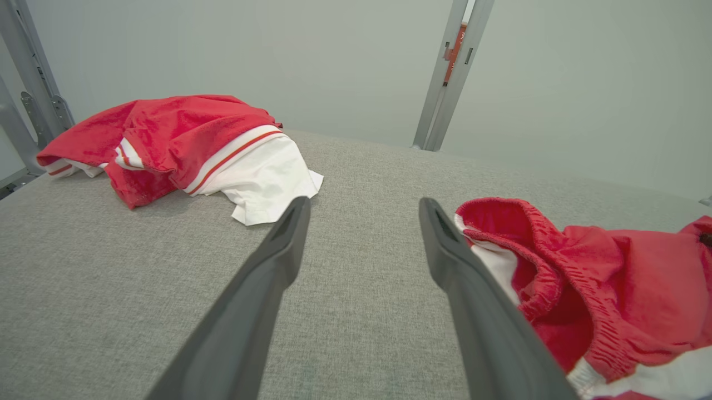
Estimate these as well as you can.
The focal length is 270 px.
the point at (638,118) depth value (cm) ... 67.6
estimated depth of the point at (632,368) (cm) ... 12.2
Euclidean the point at (527,74)–the point at (70,333) (cm) ... 83.6
